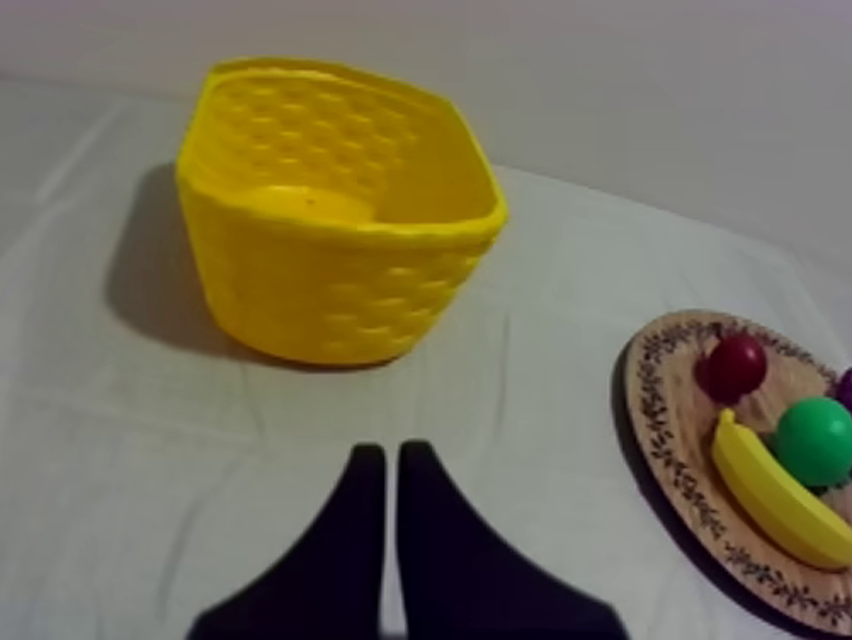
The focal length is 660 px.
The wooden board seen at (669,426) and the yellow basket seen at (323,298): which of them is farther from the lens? wooden board
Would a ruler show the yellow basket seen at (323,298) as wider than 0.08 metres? Yes
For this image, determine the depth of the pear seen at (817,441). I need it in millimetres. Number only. 382
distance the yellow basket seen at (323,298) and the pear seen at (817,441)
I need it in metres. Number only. 0.35
